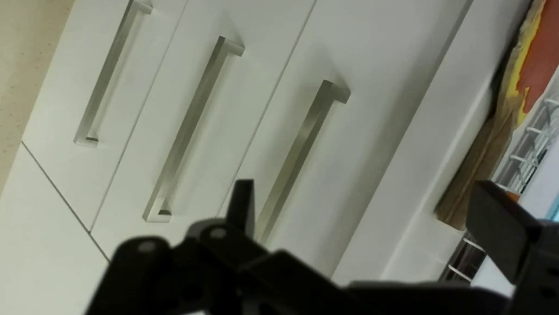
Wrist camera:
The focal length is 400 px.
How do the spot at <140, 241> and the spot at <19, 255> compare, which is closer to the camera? the spot at <140, 241>
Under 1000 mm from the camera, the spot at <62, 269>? yes
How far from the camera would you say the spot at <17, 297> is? 742 mm
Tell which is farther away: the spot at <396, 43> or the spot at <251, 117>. the spot at <251, 117>
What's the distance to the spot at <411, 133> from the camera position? 310 mm
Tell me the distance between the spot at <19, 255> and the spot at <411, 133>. 776 mm
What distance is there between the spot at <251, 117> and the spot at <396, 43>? 175 mm
